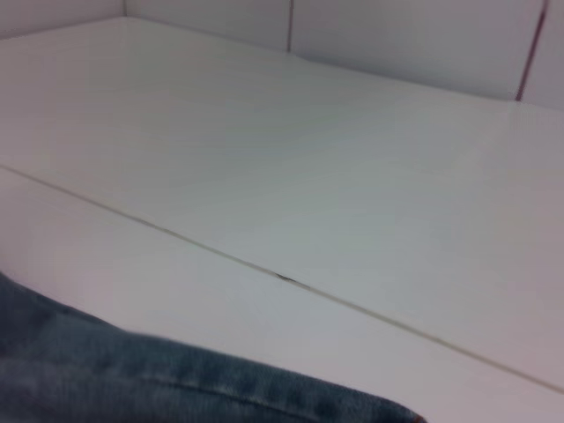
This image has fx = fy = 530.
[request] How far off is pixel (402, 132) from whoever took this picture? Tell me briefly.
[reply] It's 0.691 metres away.
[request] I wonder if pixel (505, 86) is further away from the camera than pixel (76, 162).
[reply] yep
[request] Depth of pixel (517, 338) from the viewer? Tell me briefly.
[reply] Close to 0.363 metres.
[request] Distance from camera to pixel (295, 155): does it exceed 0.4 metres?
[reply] yep
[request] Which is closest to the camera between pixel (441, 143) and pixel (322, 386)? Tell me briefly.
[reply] pixel (322, 386)
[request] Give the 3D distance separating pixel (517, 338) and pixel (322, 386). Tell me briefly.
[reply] 0.149 metres
